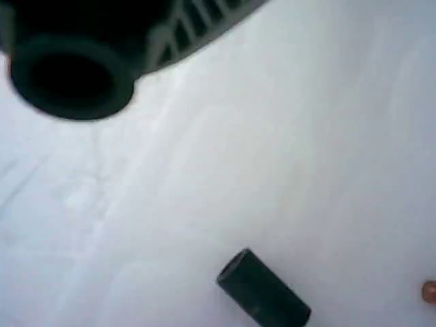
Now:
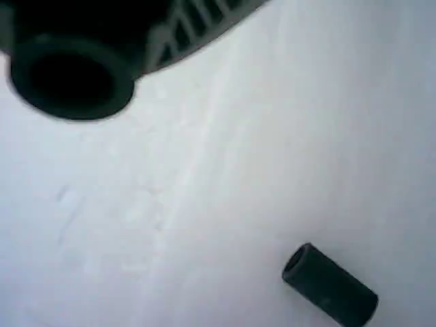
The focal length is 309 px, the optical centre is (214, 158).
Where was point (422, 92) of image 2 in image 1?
out of view
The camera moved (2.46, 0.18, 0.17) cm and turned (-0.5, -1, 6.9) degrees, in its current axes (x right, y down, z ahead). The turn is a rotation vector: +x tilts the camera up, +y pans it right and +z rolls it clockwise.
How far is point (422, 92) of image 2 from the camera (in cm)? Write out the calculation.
Match in image 1: out of view, so can't triangulate
Depth by eye ≈ 27.9 cm
